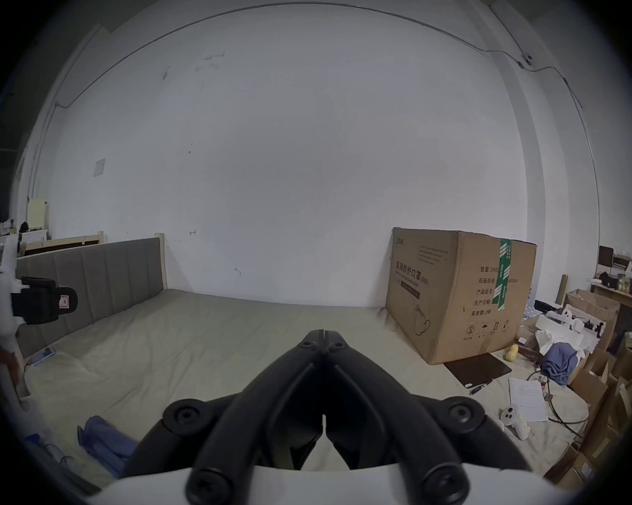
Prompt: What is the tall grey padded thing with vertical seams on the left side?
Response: It is a padded headboard of a bed.

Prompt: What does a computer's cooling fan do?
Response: It moves air over the hot parts to keep them from overheating.

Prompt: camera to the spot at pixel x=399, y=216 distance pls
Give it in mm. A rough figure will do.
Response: About 1126 millimetres from the camera.

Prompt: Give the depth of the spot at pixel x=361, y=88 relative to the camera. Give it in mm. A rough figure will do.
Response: The spot at pixel x=361, y=88 sits about 1004 millimetres away.

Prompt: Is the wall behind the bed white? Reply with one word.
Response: Yes

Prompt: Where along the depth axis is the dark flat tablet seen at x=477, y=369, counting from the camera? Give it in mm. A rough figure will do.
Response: The depth is 493 millimetres.

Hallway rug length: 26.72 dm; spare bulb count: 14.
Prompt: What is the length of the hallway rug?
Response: 26.72 dm

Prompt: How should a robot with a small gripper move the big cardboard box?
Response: It should push the box slowly from low on one side, since the box is too wide to grip.

